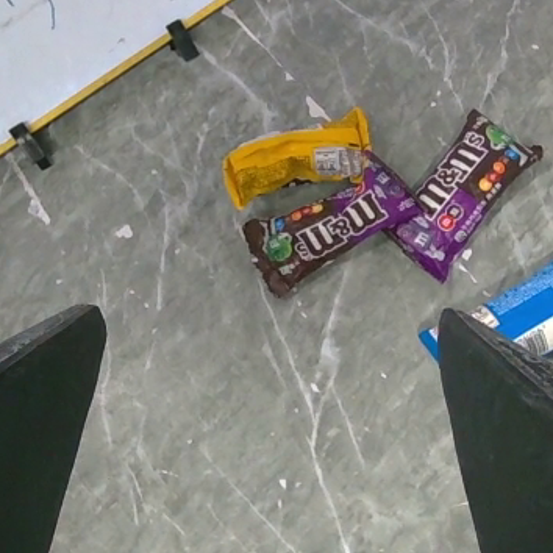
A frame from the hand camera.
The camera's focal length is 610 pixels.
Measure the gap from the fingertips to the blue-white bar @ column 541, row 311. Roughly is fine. 295 mm
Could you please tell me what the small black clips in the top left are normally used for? Holding things in place.
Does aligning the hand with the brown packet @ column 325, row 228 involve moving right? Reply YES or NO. YES
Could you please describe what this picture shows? Two brown and purple M&M's packets, a yellow packet and part of a blue packet lie on a grey marbled surface, with dark gripper fingers at the lower sides and part of a white board at the top left.
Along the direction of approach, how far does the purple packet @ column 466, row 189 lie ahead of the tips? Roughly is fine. 226 mm
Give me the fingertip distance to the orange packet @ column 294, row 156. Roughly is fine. 297 mm
